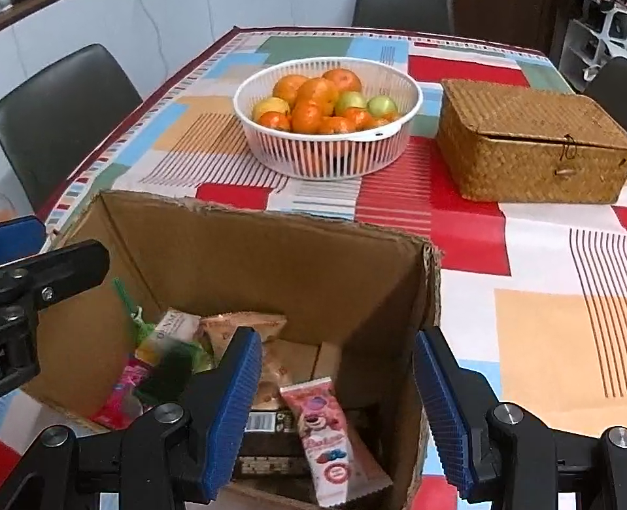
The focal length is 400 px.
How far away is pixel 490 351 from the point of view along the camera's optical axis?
0.324 meters

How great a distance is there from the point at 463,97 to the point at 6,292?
499 mm

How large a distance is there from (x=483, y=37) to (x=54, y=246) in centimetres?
242.9

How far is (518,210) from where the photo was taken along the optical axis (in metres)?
0.442

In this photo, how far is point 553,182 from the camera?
0.424 metres

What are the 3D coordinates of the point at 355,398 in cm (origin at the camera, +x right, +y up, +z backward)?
(3.1, -11.1, -29.7)

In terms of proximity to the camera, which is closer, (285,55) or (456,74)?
(456,74)

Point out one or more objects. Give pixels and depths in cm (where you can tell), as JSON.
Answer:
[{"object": "pink packet", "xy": [331, 444]}, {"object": "patterned tablecloth", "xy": [593, 333], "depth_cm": 32.0}, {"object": "box", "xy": [265, 262], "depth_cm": 26.2}]

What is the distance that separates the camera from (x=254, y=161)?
532 mm

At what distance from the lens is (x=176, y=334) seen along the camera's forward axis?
1.000ft

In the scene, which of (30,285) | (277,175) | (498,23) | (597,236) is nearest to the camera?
(30,285)

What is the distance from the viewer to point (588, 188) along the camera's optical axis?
1.396 feet

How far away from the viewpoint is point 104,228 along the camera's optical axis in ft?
0.887

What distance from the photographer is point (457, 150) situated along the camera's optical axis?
46.2 centimetres

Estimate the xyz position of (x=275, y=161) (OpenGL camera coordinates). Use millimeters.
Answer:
(-48, 115, -490)

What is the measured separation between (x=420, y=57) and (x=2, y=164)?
109.4cm

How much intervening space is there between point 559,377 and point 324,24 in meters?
1.844

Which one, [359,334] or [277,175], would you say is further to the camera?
[277,175]
